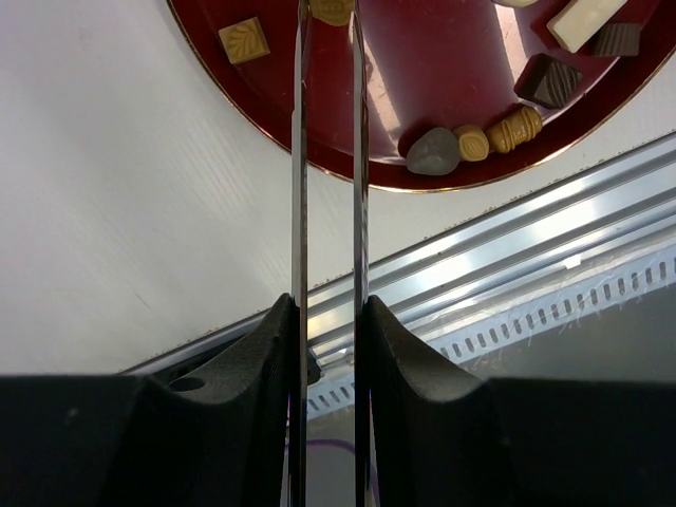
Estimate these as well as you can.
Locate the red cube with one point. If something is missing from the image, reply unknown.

unknown

how far to the plate @ (x=423, y=74) from the fingertips
If something is missing from the image, reply unknown.

About 0.176 metres straight-line.

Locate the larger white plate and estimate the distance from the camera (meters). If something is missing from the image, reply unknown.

unknown

